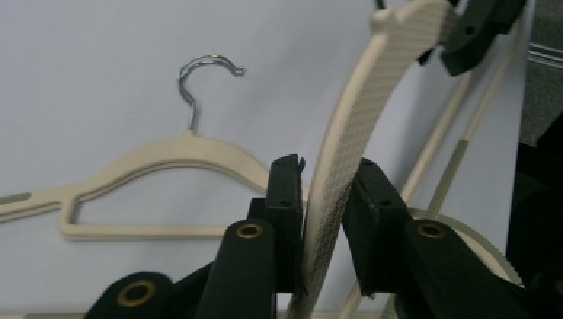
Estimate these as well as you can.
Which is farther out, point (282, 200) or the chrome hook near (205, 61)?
the chrome hook near (205, 61)
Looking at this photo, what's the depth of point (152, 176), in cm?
22.6 cm
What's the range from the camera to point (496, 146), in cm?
22.2 cm
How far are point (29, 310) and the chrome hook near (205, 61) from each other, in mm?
211 mm
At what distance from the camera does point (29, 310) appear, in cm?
19.1 cm
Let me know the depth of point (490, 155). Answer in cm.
21.9 cm
